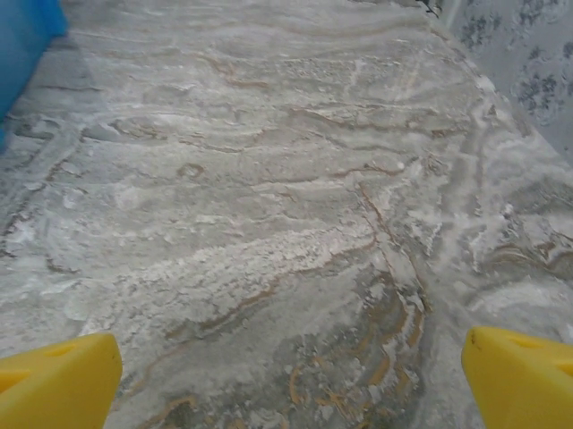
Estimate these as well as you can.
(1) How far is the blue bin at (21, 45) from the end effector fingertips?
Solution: 27.4 cm
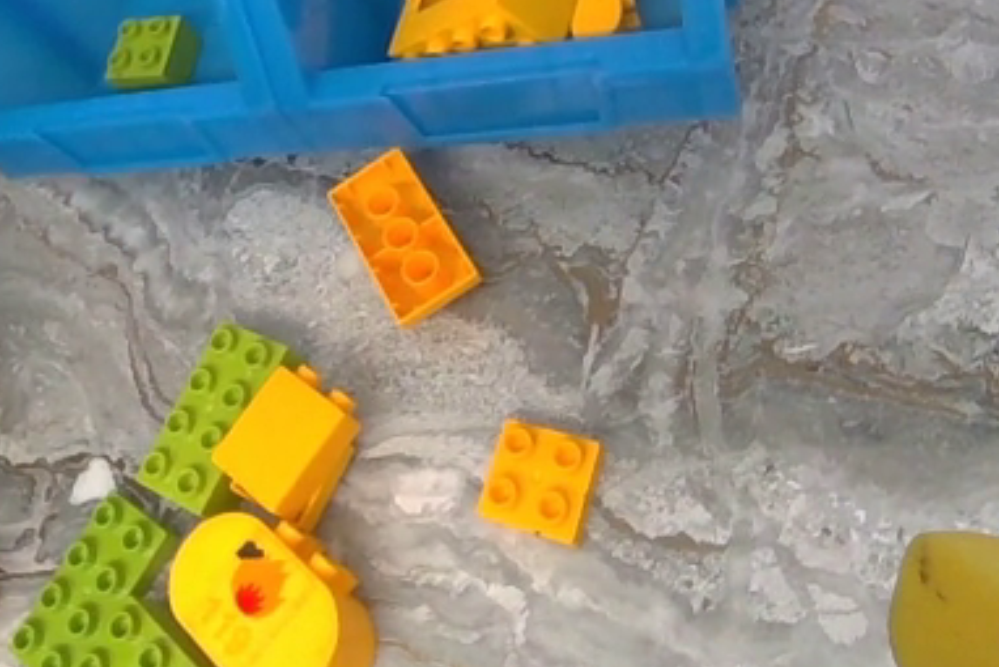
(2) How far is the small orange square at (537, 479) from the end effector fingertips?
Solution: 22.8 cm
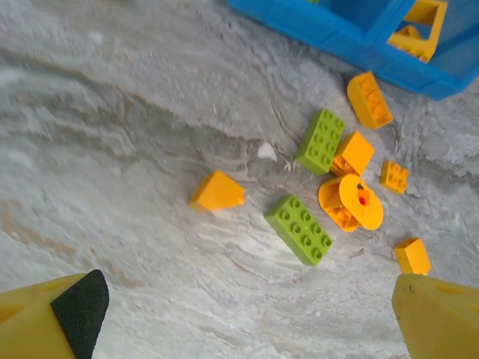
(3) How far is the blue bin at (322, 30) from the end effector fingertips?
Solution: 28.6 cm
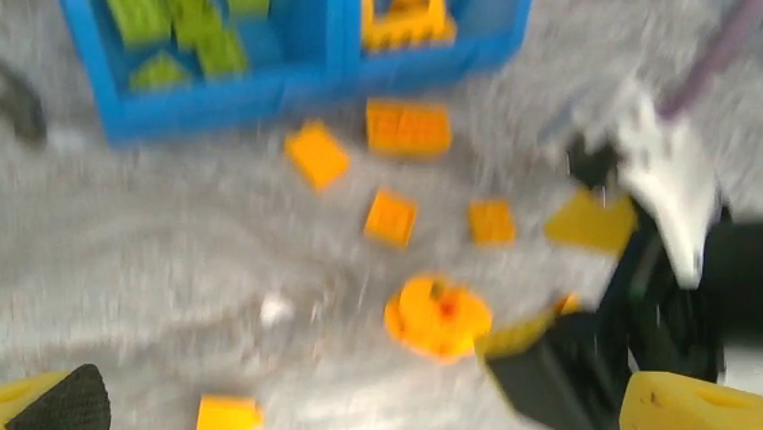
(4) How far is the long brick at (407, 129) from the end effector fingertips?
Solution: 31.6 cm
